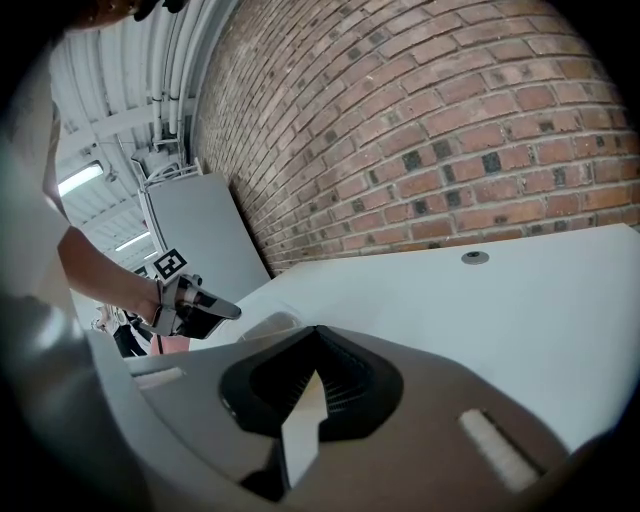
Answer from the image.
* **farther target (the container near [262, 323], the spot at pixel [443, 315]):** The container near [262, 323].
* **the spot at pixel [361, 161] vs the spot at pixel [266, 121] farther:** The spot at pixel [266, 121].
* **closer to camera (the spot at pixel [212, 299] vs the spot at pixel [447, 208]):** The spot at pixel [212, 299].
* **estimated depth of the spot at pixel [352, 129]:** 35.2 cm.
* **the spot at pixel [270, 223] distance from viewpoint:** 84.4 cm.
